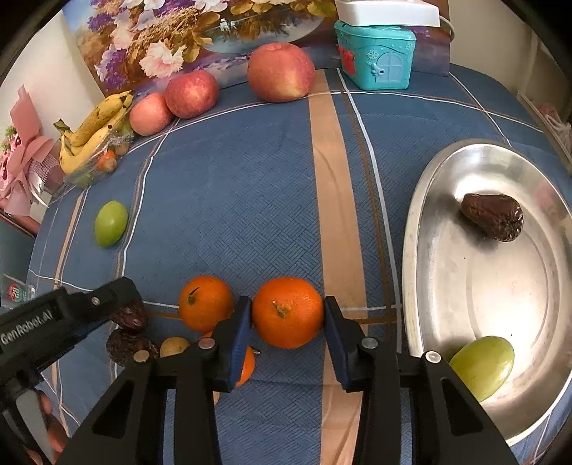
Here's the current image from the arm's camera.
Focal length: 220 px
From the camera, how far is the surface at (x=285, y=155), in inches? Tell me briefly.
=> The surface at (x=285, y=155) is at a depth of 6.5 in.
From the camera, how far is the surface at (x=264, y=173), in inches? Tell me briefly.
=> The surface at (x=264, y=173) is at a depth of 6.4 in.
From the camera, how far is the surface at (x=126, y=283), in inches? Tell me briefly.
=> The surface at (x=126, y=283) is at a depth of 4.9 in.
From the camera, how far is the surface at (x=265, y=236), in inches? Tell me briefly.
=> The surface at (x=265, y=236) is at a depth of 5.8 in.
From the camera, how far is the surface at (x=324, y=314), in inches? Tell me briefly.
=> The surface at (x=324, y=314) is at a depth of 4.1 in.
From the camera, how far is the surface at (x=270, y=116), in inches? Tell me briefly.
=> The surface at (x=270, y=116) is at a depth of 7.6 in.
